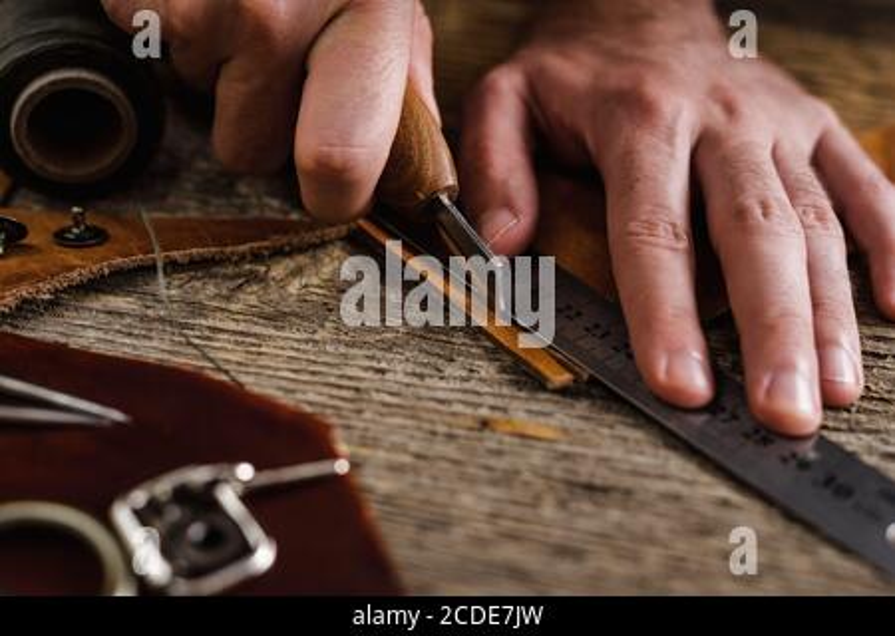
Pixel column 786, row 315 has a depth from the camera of 41.6 centimeters.
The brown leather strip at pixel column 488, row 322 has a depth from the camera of 42.8 centimeters.
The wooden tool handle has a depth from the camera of 42.9 centimeters.
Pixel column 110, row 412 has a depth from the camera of 38.3 centimeters.
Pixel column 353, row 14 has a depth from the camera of 42.4 centimeters.
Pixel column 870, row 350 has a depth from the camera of 43.7 centimeters.
